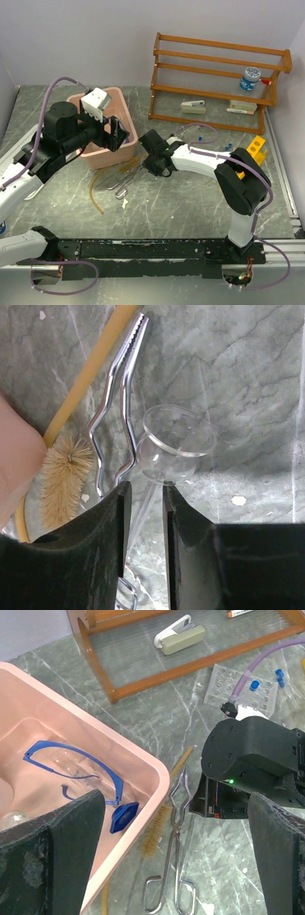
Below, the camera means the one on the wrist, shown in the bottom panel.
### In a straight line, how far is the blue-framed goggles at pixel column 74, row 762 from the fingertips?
roughly 35.1 centimeters

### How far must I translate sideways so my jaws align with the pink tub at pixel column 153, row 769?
left by 3.4 centimeters

